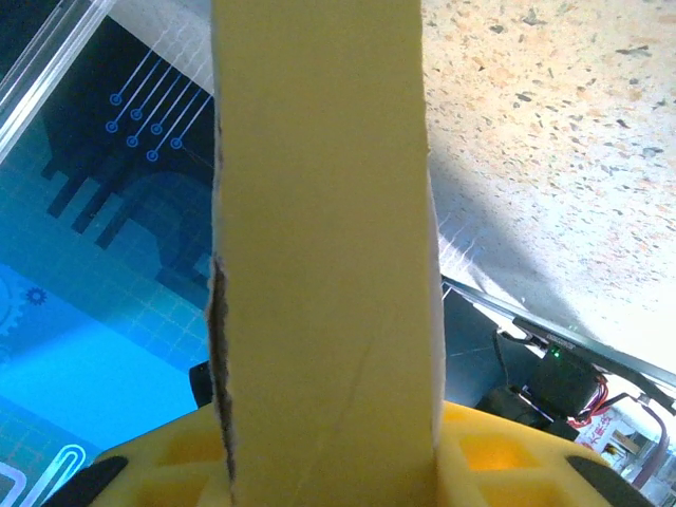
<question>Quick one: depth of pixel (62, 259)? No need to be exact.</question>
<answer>around 668 mm</answer>
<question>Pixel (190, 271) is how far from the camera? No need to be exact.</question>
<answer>around 702 mm</answer>
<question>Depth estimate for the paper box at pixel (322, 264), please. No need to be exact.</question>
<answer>around 57 mm</answer>
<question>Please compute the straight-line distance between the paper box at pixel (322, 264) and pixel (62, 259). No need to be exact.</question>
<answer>around 758 mm</answer>
